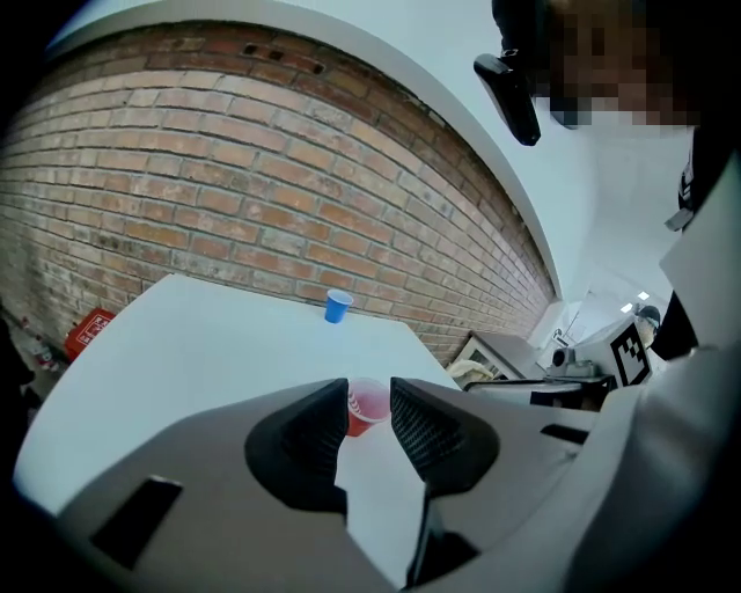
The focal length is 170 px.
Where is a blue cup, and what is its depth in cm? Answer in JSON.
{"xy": [337, 306], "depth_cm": 47.6}
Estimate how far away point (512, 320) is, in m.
1.318
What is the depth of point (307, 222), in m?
0.445
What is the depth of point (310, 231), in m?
0.458
